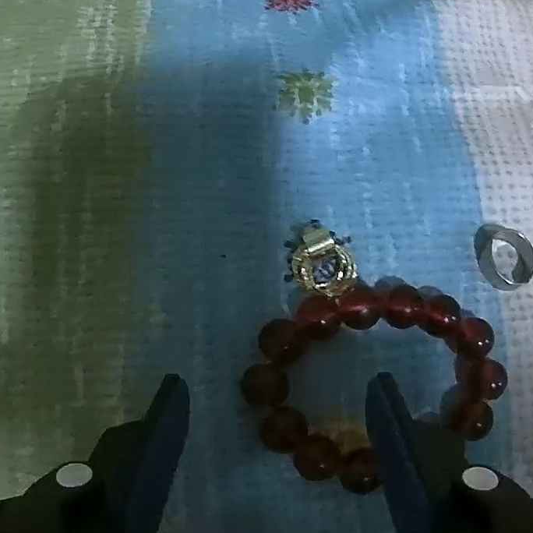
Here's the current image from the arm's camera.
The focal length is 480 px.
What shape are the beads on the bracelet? The beads are round, like small balls.
Can you estimate how wide the gold round pendant located at column 325, row 265 actually is (centimeters)? A rough figure will do. about 2 centimetres
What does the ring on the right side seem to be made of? It seems to be made of a silver-coloured metal.
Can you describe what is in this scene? A dark red beaded bracelet lies on a cloth with green, blue and white bands, with a small gold-coloured piece of jewellery touching its upper edge. A silver-coloured ring sits off to the right. The two dark fingers of a gripper reach in from the bottom of the view.
